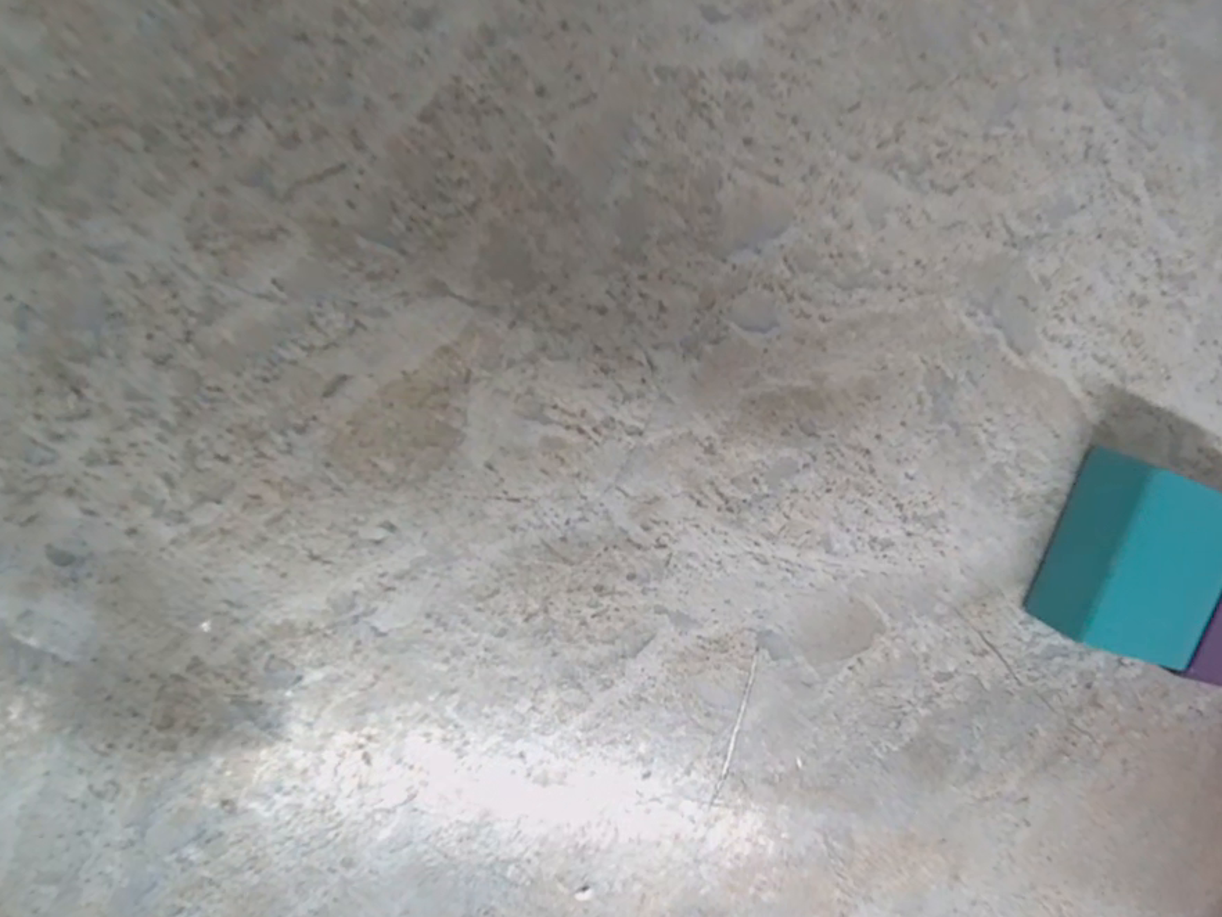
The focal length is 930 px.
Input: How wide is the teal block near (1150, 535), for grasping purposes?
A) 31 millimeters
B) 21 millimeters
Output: A
